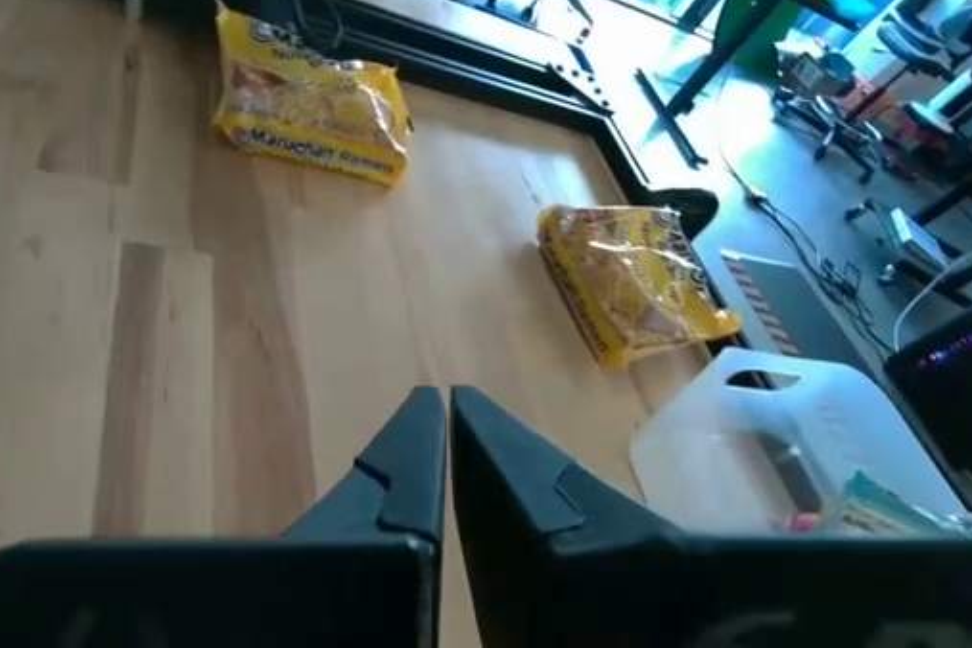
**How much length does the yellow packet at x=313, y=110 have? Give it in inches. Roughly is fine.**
5 inches

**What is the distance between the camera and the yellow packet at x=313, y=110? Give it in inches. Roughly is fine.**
15 inches

